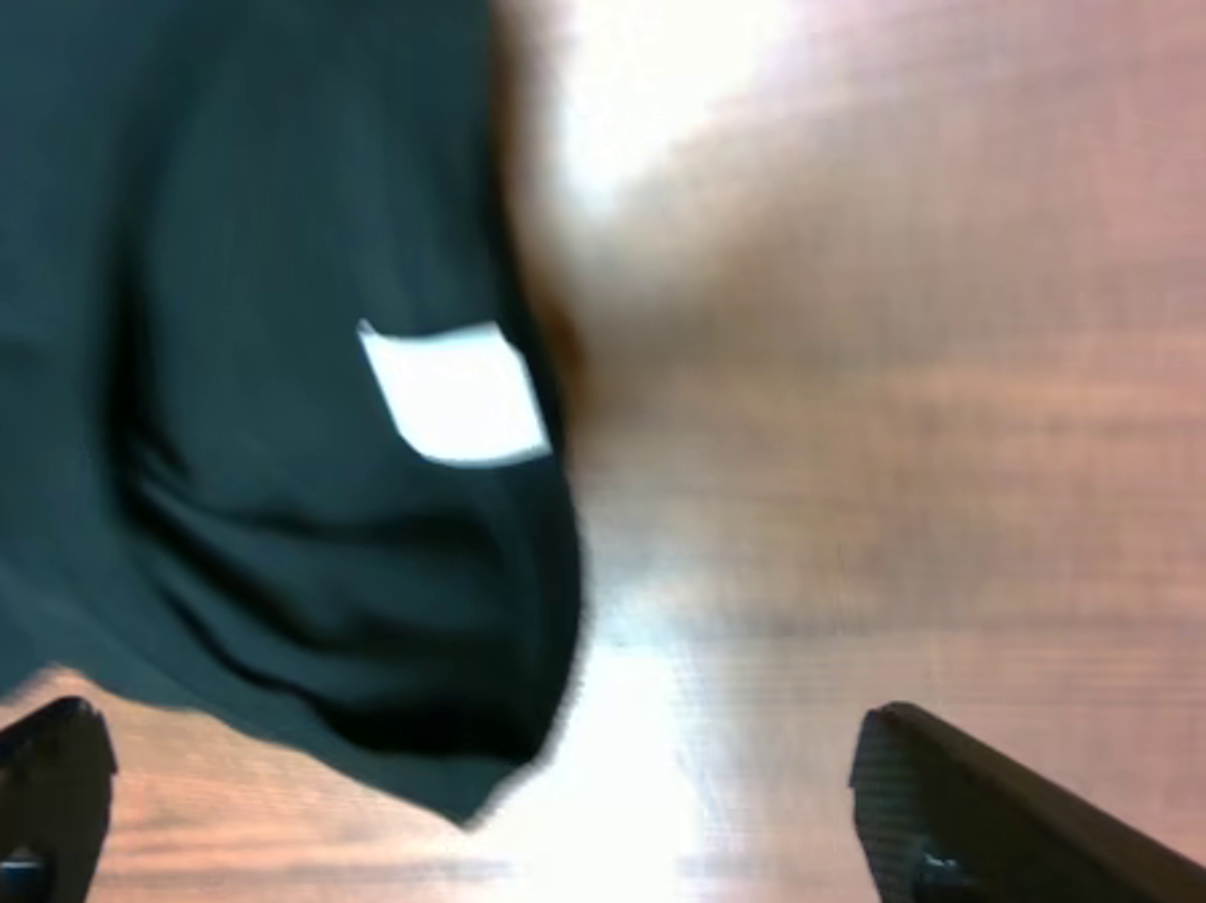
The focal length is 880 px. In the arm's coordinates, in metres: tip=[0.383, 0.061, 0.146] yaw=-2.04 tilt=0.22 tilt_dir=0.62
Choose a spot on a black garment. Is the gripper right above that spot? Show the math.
Black garment: at (125, 152)
Where the gripper would land: (597, 373)
Offset right in the image ≈ -0.094 m
Offset up in the image ≈ 0.059 m
Image right, in the arm's axes = (cos(yaw), sin(yaw)) = (cos(-2.04), sin(-2.04)) = (-0.452, -0.892)
Image up, in the arm's axes = (-sin(yaw), cos(yaw)) = (0.892, -0.452)
Move = offset right × image right + offset up × image up = -0.094 × (-0.452, -0.892) + 0.059 × (0.892, -0.452) = (0.095, 0.057) m
Target = tip + move = (0.383, 0.061) + (0.095, 0.057) = (0.478, 0.118) m
Length of the move = √(0.095² + 0.057²) = 0.111 m
Lined up (within 0.02 m)? 0.111 ≥ 0.02, so no
